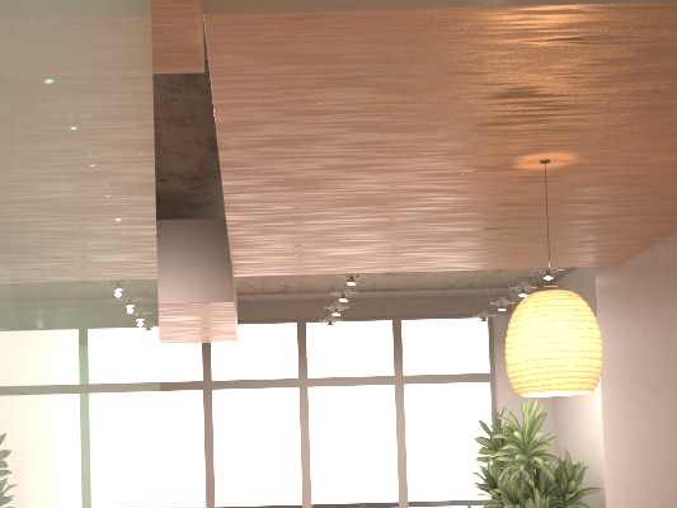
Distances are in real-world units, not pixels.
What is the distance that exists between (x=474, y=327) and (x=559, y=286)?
0.98m

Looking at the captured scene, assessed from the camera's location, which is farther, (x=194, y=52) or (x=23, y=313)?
(x=194, y=52)

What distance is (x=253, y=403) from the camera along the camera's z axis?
11.8 meters

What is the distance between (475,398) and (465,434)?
0.41m

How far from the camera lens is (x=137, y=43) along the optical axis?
1.25m

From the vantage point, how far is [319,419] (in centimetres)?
1180

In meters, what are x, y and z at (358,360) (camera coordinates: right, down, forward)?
(0.22, 1.13, 11.95)

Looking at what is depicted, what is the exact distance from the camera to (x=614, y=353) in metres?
7.79

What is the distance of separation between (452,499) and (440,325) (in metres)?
1.86

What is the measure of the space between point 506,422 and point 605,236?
16.3 ft

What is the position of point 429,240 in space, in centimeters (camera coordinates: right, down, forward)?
(53, -7, 670)

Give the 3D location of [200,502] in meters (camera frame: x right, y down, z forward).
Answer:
(-1.45, 2.60, 11.53)

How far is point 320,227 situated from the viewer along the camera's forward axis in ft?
20.5

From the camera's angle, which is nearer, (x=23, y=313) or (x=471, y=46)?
(x=23, y=313)

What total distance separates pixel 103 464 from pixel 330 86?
10.9 feet

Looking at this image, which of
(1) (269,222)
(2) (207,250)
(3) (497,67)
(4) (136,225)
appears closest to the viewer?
(4) (136,225)

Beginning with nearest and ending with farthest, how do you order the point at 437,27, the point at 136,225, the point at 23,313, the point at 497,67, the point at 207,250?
the point at 23,313
the point at 136,225
the point at 437,27
the point at 497,67
the point at 207,250

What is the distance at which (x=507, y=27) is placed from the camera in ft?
11.9

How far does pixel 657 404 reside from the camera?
6959 mm

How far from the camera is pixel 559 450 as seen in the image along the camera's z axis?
11.7m

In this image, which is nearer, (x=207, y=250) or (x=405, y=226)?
(x=405, y=226)

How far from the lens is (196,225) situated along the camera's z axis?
7.62m

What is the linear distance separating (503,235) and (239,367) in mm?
5719
